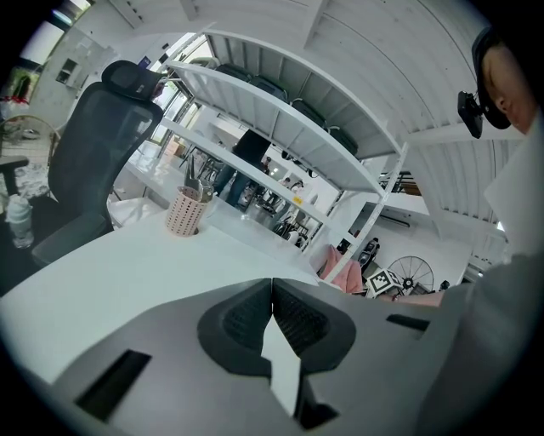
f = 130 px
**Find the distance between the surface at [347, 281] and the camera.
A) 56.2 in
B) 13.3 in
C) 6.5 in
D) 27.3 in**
A)

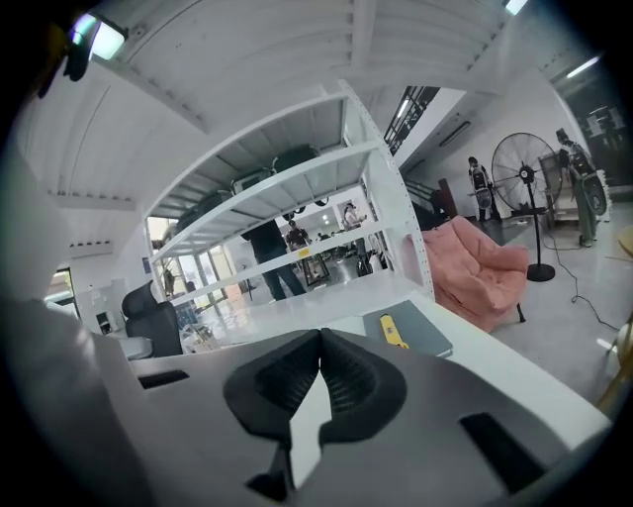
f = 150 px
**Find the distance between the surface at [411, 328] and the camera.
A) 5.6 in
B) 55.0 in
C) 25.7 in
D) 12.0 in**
D)

